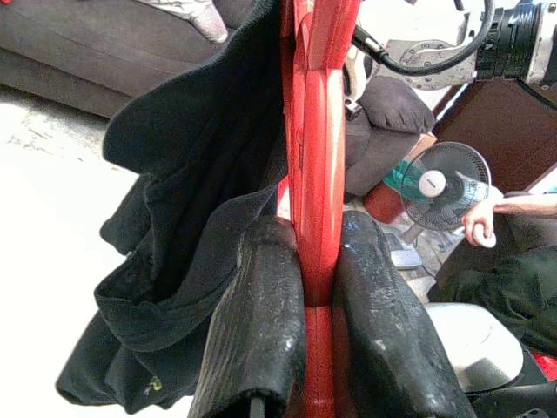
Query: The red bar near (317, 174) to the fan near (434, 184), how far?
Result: 128.0 cm
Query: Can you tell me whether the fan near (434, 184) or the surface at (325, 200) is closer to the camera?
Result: the surface at (325, 200)
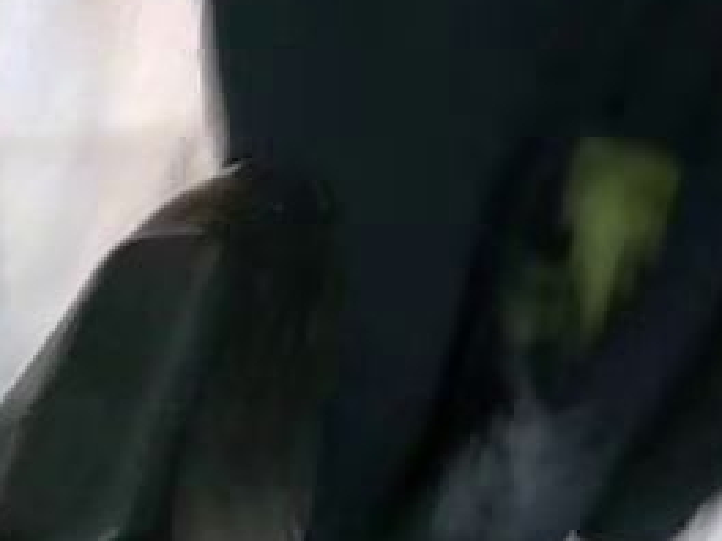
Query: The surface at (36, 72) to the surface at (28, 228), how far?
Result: 12.9 cm
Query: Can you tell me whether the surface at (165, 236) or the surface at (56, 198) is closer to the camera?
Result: the surface at (165, 236)
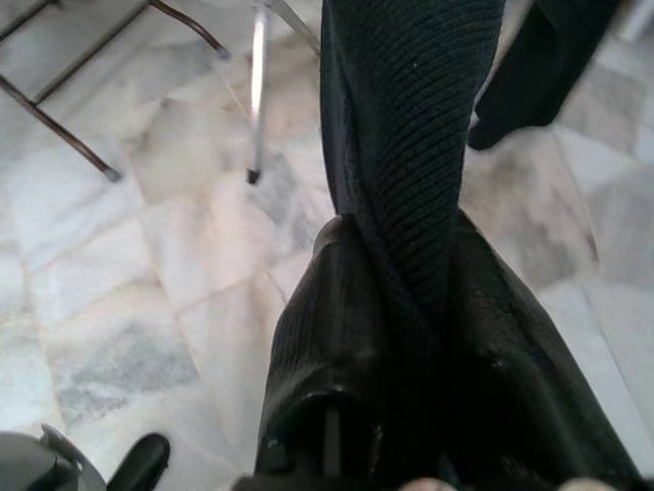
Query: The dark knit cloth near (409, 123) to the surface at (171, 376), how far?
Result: 80.7 cm
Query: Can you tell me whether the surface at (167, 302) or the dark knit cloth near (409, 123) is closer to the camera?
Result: the dark knit cloth near (409, 123)
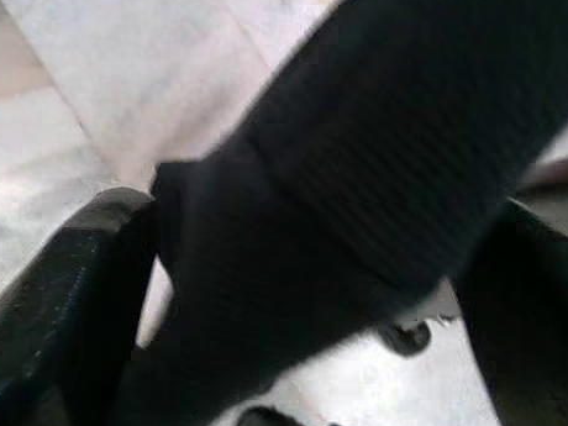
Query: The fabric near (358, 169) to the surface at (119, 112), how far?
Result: 75.7 cm
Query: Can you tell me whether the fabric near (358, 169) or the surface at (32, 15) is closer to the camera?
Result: the fabric near (358, 169)
